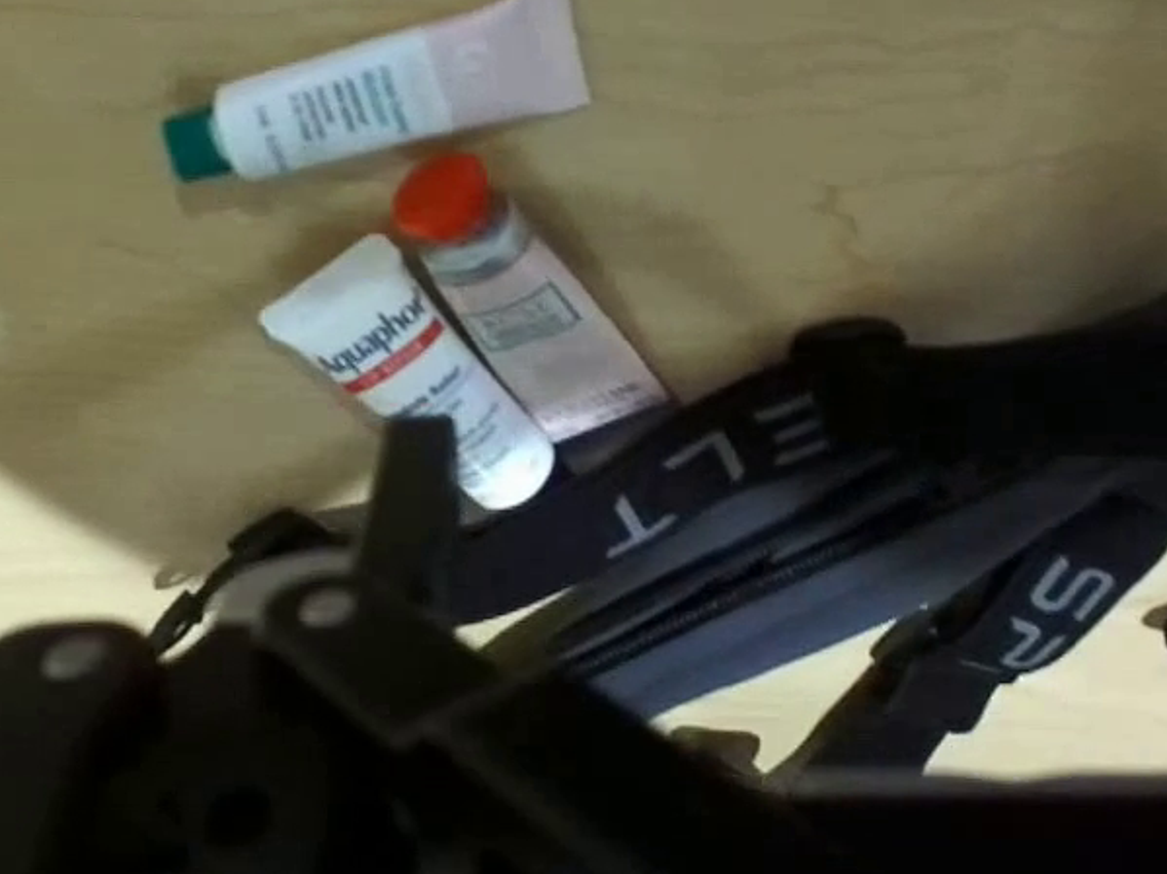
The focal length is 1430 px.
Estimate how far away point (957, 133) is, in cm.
25.2
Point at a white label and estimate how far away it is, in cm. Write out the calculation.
Pixel: (347, 104)
Edges: (214, 135), (437, 78)
Apparent size = √((437 − 214)² + (135 − 78)²) = 230 px
Real size ≈ 3.7 cm
Depth = focal length × real size ÷ apparent size = 1430 × 3.7 ÷ 230 = 23.0 cm
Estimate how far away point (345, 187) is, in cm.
25.2
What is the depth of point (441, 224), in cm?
24.0
